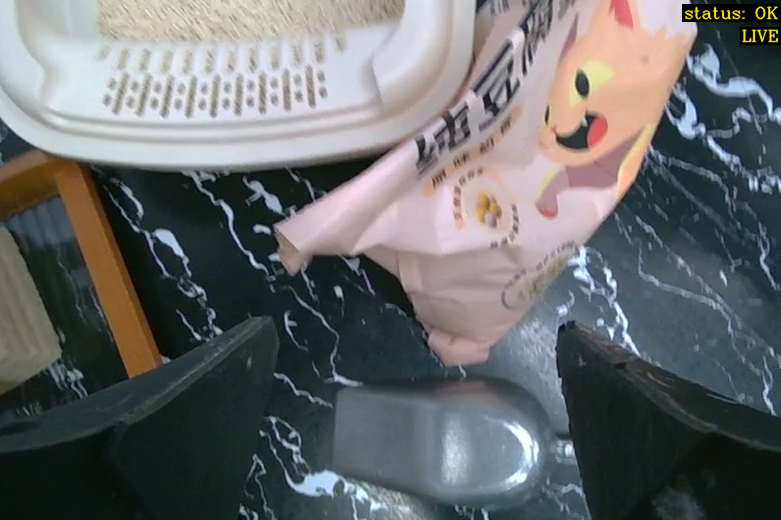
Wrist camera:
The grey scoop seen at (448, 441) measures 6.8 cm across.
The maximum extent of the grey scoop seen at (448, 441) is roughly 13.4 cm.
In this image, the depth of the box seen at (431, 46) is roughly 28.4 cm.
